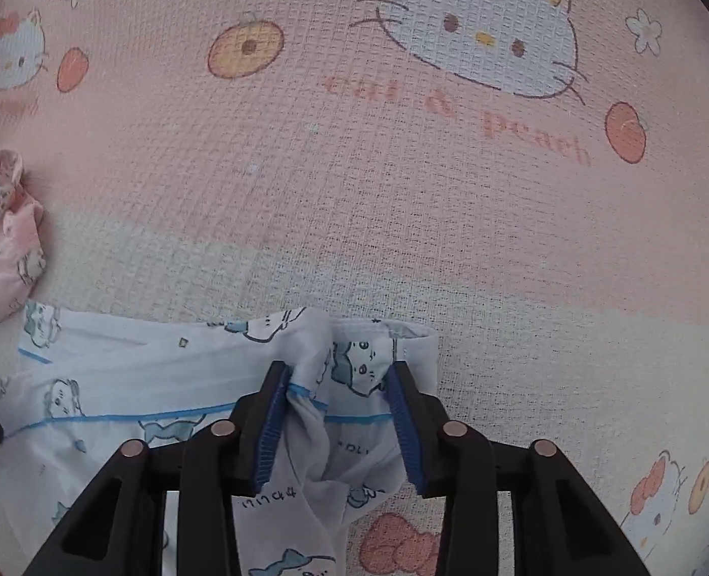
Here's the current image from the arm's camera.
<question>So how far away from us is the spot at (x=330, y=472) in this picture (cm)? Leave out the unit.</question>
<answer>11.0</answer>
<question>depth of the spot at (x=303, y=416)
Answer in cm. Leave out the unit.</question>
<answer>10.1</answer>
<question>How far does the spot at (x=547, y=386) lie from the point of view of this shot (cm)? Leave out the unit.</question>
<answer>13.7</answer>
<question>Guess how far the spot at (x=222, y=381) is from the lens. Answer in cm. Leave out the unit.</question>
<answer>11.1</answer>
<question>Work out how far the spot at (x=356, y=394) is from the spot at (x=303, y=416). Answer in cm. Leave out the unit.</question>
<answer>2.6</answer>
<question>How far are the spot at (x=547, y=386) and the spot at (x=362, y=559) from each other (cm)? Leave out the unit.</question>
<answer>13.1</answer>
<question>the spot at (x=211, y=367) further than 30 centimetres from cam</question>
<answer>no</answer>
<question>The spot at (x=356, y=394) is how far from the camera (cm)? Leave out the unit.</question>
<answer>11.9</answer>
